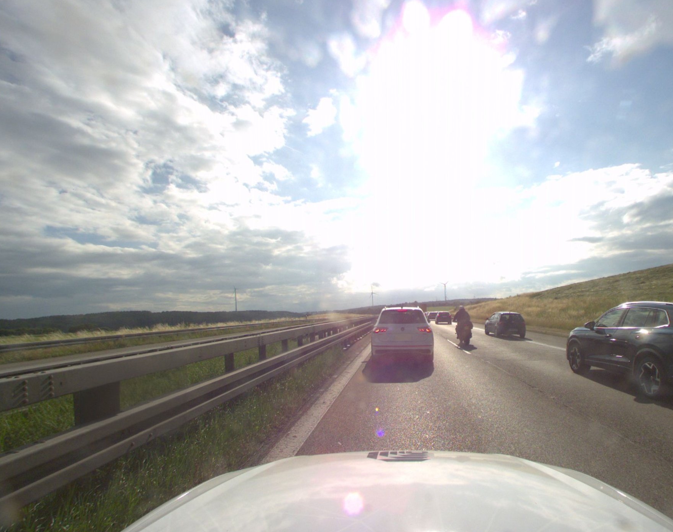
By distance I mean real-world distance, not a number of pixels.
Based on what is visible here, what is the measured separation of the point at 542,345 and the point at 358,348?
7843mm

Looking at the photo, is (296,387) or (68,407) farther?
(296,387)

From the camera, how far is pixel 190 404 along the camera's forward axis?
422 cm

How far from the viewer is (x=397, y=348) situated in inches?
379

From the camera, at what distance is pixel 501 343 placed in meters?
15.8

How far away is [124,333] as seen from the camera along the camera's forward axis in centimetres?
2560

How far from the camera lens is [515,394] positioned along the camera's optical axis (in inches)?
236

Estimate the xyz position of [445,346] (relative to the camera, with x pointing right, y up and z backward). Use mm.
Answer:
(4554, -3278, -14677)

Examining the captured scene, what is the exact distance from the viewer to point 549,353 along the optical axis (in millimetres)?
11769

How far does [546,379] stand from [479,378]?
142 centimetres

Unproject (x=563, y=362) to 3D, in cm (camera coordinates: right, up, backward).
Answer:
(648, -267, -955)

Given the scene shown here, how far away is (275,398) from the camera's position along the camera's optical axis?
579 cm

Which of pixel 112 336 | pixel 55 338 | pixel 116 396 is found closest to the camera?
pixel 116 396

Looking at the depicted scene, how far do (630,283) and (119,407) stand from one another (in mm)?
76428

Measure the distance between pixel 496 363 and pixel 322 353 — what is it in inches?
194

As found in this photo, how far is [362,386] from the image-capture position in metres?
7.33

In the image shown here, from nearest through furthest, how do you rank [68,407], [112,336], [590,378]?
[68,407] → [590,378] → [112,336]

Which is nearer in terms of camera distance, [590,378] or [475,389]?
[475,389]

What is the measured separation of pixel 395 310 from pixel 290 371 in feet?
12.9

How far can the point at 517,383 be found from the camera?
6860 millimetres

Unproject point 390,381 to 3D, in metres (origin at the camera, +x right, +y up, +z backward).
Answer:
(1.19, -2.44, -7.70)

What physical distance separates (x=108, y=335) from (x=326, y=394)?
20.7 meters
